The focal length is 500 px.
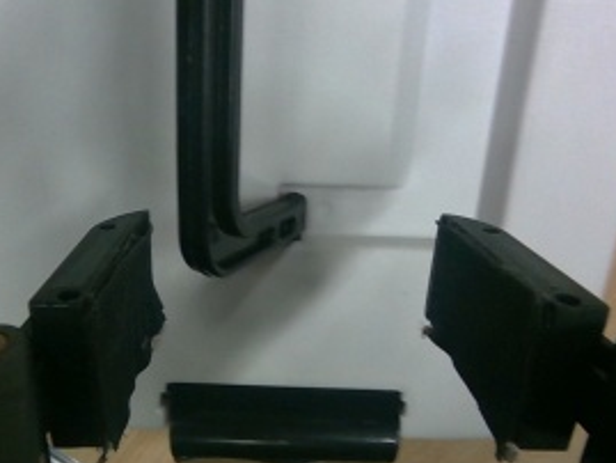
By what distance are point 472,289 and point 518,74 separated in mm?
67

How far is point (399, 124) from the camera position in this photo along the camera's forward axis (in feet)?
0.44

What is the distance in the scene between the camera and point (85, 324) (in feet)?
0.22

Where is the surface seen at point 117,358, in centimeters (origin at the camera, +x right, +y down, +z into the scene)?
(-3.1, 2.1, 7.7)

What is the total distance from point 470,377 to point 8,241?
123mm

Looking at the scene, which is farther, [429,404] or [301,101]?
[429,404]

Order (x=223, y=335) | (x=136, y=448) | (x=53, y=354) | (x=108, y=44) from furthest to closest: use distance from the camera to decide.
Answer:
1. (x=136, y=448)
2. (x=223, y=335)
3. (x=108, y=44)
4. (x=53, y=354)

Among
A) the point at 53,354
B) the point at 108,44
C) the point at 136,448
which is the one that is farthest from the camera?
the point at 136,448

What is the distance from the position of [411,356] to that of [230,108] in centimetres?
9.4

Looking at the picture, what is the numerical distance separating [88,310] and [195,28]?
52 mm

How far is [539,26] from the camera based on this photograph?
12.7 centimetres

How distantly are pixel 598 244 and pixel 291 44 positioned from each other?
3.85 inches

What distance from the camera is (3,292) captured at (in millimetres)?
135

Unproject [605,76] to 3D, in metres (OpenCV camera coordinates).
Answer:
(0.072, -0.038, 0.131)

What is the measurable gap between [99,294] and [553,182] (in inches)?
4.63

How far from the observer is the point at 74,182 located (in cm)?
13.0

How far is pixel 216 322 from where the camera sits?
0.469ft

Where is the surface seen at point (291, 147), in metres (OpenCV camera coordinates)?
(-0.005, -0.022, 0.132)

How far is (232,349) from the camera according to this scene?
146 millimetres

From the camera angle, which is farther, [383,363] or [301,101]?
[383,363]

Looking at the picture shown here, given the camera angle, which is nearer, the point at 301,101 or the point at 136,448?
the point at 301,101

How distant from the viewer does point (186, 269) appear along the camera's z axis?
13.8 cm

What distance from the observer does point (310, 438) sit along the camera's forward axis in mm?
144
